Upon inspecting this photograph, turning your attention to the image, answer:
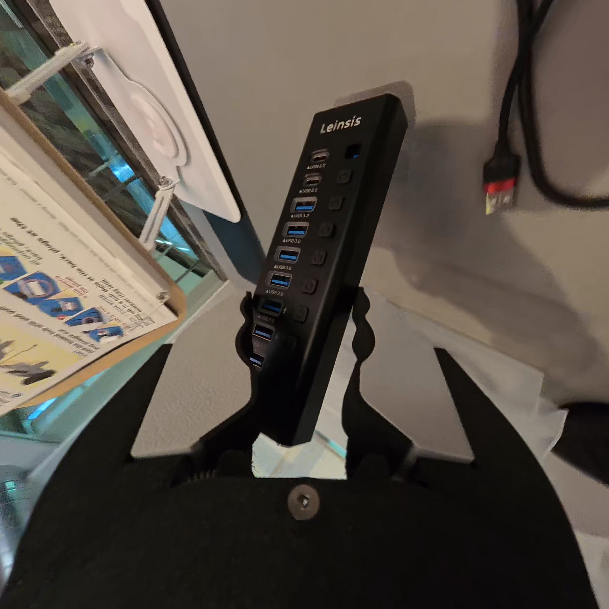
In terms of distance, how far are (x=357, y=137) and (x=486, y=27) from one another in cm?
6.1

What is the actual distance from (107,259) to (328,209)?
230mm

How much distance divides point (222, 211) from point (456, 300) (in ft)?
0.999

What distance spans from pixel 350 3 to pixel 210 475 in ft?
0.661

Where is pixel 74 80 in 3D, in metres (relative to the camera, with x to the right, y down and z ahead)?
(-1.642, -1.599, 2.008)

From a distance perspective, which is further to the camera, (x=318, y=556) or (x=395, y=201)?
(x=395, y=201)

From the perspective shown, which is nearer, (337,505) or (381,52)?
(337,505)

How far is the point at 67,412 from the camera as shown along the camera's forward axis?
290.1cm

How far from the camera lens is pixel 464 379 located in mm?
79

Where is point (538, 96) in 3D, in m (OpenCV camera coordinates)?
(0.099, -0.088, 0.117)

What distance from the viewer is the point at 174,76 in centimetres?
23.9

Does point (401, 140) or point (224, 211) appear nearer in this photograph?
point (401, 140)

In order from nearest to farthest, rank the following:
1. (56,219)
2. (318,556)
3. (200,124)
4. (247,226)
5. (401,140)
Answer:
(318,556)
(401,140)
(56,219)
(200,124)
(247,226)

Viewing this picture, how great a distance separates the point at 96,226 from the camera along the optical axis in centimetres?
22.2

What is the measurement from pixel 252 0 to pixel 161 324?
0.994 feet

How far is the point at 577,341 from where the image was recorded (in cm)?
18.9

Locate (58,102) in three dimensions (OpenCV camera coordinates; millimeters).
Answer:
(-2079, -1709, 2374)

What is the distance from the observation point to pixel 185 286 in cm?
395.5

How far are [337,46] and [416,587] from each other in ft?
0.692

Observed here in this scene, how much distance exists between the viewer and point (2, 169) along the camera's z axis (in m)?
0.185

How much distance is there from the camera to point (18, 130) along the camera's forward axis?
173 mm

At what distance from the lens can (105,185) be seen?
12.473 ft

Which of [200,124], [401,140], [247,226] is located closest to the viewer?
[401,140]
